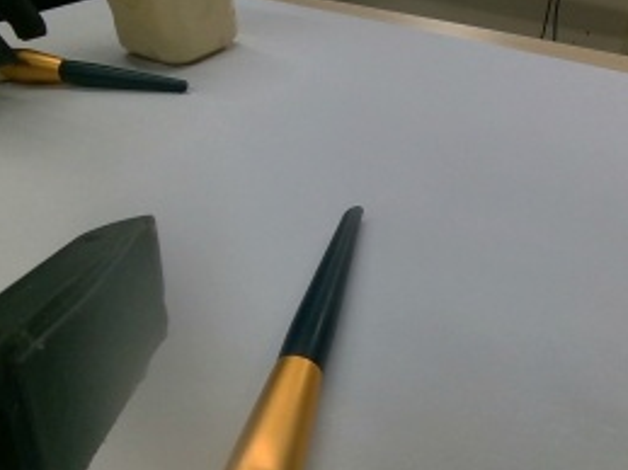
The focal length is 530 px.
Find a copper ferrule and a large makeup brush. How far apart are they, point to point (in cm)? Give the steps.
Copper ferrule: at (270, 456), depth ≈ 15.1 cm
Large makeup brush: at (40, 69), depth ≈ 39.2 cm
Gap across the image ≈ 27.7 cm
Depth gap = 39.2 − 15.1 = 24.1 cm
Total distance = √(gap across the image² + depth gap²) = √(27.7² + 24.1²) = 36.7 cm
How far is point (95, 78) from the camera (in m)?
0.392
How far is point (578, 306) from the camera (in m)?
0.217
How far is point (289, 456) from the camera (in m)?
0.153
